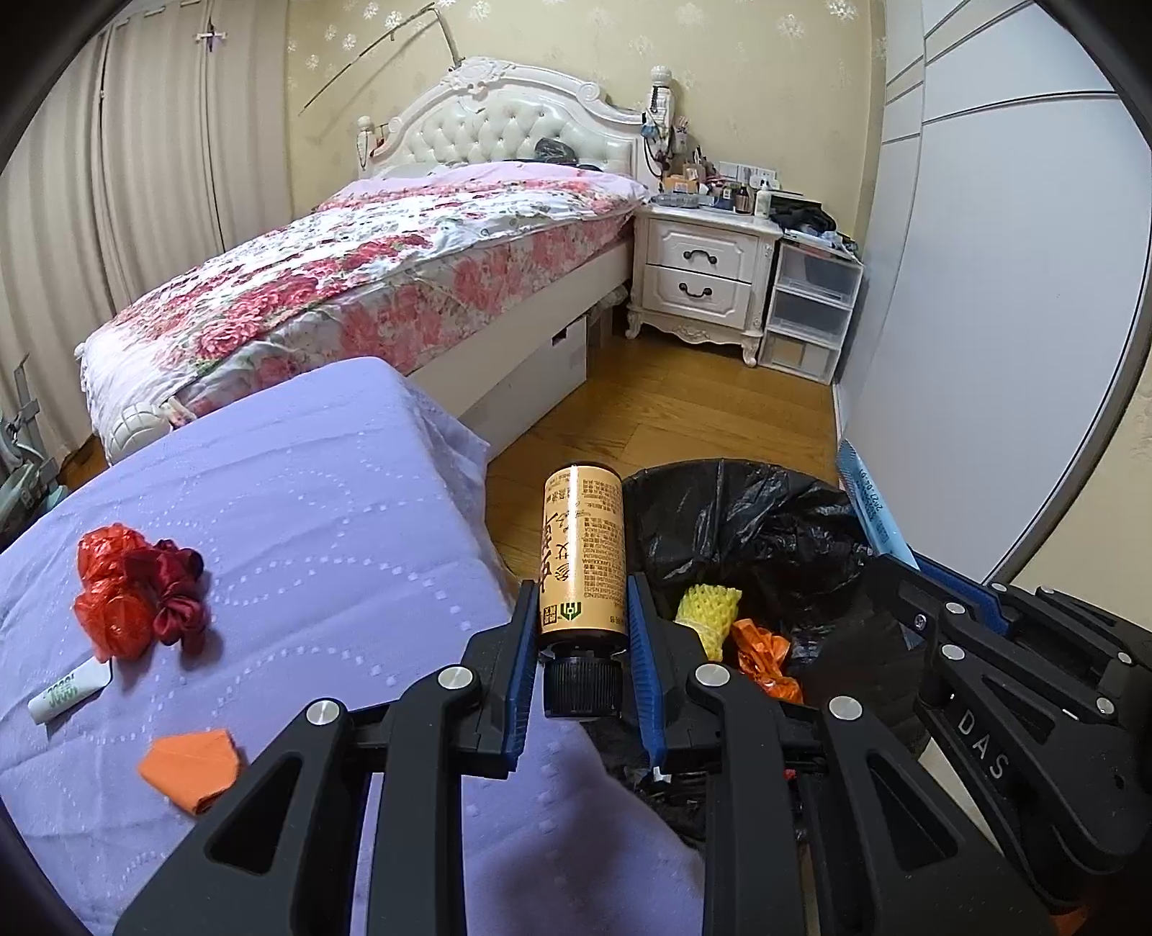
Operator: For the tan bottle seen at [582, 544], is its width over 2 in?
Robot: No.
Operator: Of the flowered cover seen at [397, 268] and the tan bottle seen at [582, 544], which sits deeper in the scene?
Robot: flowered cover
